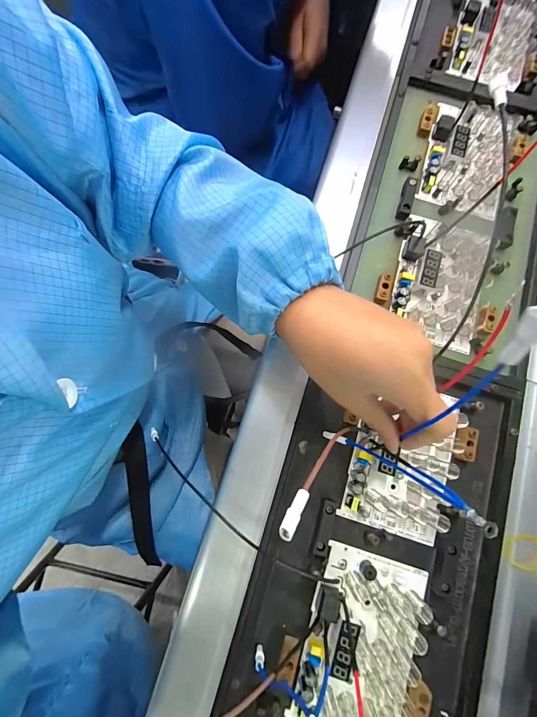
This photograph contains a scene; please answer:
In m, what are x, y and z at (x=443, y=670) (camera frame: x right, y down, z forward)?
(0.145, 0.258, 0.260)

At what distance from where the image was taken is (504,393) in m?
0.298

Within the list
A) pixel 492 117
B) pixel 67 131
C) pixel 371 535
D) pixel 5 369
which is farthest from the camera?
pixel 492 117

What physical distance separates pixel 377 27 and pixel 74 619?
1078mm

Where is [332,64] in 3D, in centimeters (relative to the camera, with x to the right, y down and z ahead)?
(10.8, -49.5, 52.0)

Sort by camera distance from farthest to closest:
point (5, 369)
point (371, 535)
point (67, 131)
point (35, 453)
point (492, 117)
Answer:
point (492, 117) > point (371, 535) > point (35, 453) > point (67, 131) > point (5, 369)

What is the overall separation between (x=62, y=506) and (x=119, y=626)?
561 mm

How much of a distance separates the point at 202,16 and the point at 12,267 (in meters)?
0.398

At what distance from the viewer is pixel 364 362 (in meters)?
0.182

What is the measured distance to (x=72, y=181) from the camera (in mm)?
202

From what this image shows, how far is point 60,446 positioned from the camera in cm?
21.4

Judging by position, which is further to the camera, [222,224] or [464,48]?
[464,48]

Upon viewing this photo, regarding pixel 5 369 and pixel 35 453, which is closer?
pixel 5 369

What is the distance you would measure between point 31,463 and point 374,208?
385 millimetres

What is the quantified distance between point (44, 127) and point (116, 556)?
3.610 feet

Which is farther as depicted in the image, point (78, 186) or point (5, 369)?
point (78, 186)

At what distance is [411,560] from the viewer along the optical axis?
278mm

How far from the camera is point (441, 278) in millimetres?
322

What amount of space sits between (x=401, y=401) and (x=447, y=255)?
237 mm

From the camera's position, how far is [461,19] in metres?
0.392

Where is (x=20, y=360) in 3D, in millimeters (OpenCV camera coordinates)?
(-121, 1, 151)

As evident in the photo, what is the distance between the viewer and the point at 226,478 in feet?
0.963

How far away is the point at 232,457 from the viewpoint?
300 millimetres
